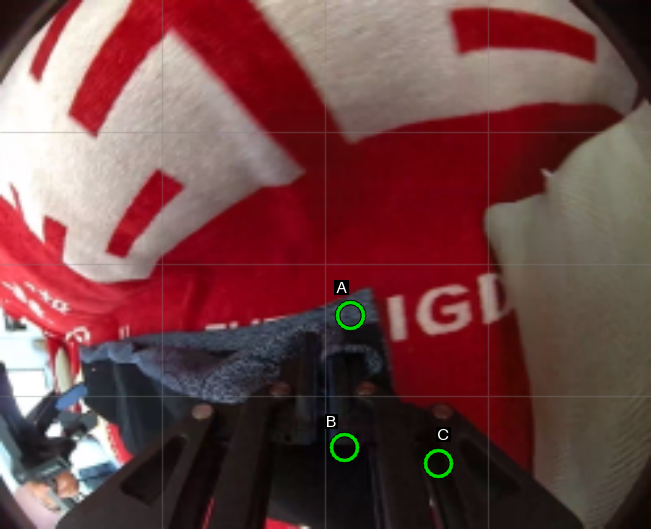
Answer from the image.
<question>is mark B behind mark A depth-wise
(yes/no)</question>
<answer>no</answer>
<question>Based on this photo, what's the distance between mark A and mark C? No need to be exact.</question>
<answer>10 cm</answer>
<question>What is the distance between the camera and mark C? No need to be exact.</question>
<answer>5 cm</answer>
